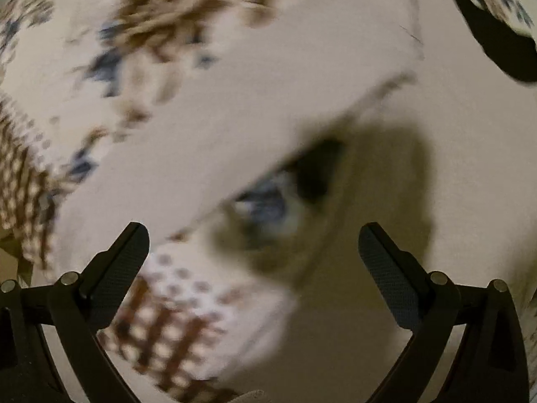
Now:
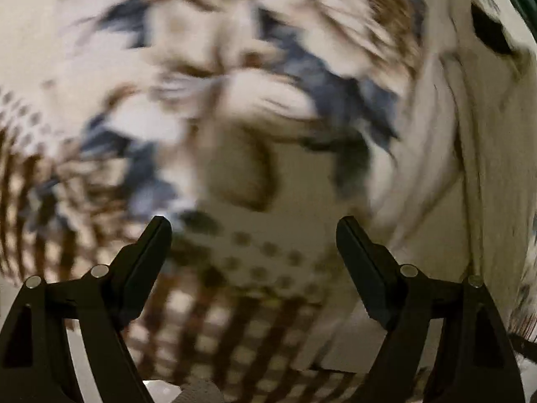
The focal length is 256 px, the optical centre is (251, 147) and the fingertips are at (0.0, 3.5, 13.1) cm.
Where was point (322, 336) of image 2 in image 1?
[228, 356]
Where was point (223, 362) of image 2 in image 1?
[149, 351]
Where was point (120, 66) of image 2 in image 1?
[98, 112]
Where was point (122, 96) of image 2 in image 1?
[97, 136]
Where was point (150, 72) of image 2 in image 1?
[115, 119]
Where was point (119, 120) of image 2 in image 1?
[94, 155]
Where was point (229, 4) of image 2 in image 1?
[181, 53]
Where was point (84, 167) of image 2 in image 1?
[71, 186]
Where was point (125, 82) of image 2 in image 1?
[100, 126]
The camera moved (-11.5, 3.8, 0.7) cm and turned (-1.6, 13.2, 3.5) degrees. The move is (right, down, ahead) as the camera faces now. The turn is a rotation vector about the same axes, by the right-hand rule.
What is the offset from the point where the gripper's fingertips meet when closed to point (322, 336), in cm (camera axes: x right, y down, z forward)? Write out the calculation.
In image 1: (228, 356)
Lens distortion: too large to triangulate
Depth by eye ≈ 17.5 cm
Right of the camera ≈ 6.3 cm
Down from the camera ≈ 16.8 cm
From the fingertips = (right, down, depth) - fingertips = (6.3, 16.8, 17.5) - (0.0, 3.5, 13.1) = (6.3, 13.3, 4.4) cm
Between the fingers? no
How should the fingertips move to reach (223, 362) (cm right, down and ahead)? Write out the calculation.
In image 1: (149, 351)
Lens distortion: too large to triangulate
Depth by eye ≈ 16.4 cm
Right of the camera ≈ -2.5 cm
Down from the camera ≈ 18.9 cm
From the fingertips = (right, down, depth) - fingertips = (-2.5, 18.9, 16.4) - (0.0, 3.5, 13.1) = (-2.5, 15.4, 3.3) cm
Between the fingers? no
